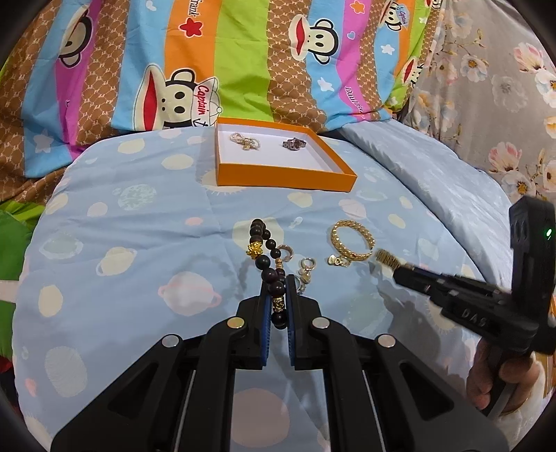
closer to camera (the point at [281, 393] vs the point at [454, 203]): the point at [281, 393]
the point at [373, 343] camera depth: 6.4 cm
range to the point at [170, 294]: 15.2 cm
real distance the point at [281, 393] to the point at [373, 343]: 9.8 cm
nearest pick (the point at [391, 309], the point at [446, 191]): the point at [391, 309]
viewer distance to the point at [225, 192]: 25.6 cm
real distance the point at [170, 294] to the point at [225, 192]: 14.4 cm
